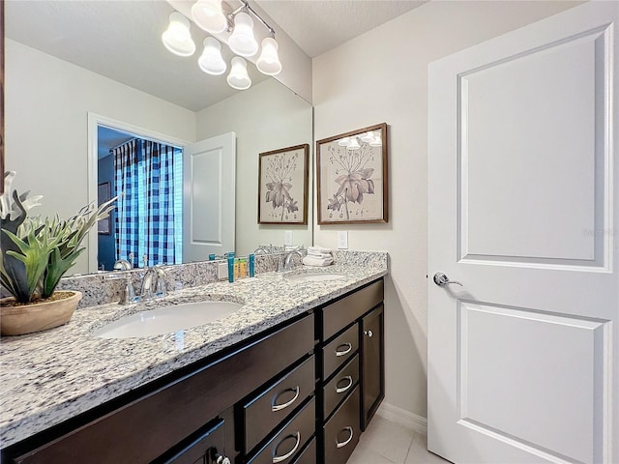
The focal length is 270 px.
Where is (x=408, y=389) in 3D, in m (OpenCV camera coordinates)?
(0.58, 0.92, 1.55)

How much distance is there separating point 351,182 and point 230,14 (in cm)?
109

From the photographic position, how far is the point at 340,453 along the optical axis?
1.15m

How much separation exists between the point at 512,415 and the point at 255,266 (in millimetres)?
1364

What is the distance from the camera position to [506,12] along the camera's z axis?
4.17ft

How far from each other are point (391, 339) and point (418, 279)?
16.4 inches

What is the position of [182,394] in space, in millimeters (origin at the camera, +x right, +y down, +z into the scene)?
(-262, 336, 548)

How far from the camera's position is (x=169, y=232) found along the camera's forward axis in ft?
3.77

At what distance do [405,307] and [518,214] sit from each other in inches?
29.7

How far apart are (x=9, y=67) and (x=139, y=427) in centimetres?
102

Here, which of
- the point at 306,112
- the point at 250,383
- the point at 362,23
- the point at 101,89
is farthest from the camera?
the point at 306,112

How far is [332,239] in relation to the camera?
6.12ft

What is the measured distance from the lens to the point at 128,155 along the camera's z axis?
1.02 m

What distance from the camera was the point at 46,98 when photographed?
2.69ft

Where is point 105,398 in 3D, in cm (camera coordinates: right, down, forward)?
(-33, 27, 44)

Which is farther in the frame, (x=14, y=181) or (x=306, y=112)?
(x=306, y=112)

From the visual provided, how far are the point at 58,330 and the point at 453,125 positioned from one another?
63.6 inches

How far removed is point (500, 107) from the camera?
1.14 m

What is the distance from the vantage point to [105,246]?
95 cm

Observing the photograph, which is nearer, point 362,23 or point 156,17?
point 156,17

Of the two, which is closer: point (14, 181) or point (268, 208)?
point (14, 181)

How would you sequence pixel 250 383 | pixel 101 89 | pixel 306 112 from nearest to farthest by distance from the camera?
1. pixel 250 383
2. pixel 101 89
3. pixel 306 112

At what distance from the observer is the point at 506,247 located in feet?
3.72
